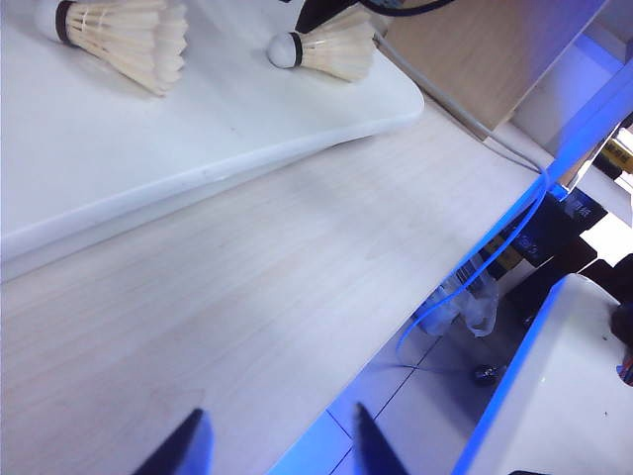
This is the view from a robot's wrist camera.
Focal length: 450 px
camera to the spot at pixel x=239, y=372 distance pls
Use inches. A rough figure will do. About 11 inches.
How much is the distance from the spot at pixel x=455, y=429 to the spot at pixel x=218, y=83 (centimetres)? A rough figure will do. About 118 centimetres apart.
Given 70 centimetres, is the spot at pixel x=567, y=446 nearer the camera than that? yep
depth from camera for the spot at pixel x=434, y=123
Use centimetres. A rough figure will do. 59 centimetres, roughly.
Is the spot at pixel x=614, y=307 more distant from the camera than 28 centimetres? yep
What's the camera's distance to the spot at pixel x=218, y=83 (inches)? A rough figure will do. Roughly 13 inches.
